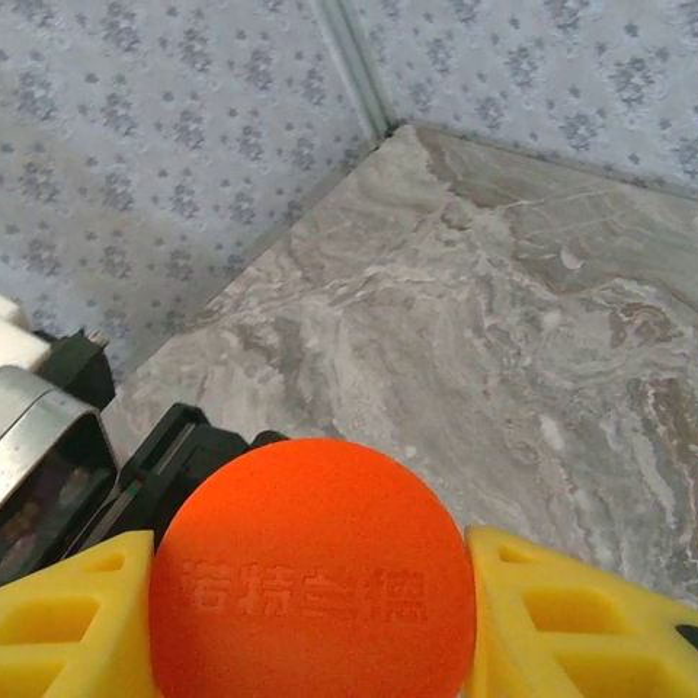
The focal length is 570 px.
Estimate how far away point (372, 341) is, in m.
0.58
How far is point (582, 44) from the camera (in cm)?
50.0
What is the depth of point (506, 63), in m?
0.58
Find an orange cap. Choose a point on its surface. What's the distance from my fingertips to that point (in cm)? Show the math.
Where the fingertips would meet: at (308, 564), depth: about 9.3 cm
Orange cap: at (310, 573), depth: about 7.9 cm
Forward = object depth - fingertip depth = 7.9 - 9.3 = -1.4 cm
Right of the fingertips: about 0.0 cm
Down from the fingertips: about -0.4 cm
Distance = sqrt(forward^2 + right^2 + down^2) = sqrt((-1.4)^2 + 0.0^2 + (-0.4)^2) = 1.5 cm
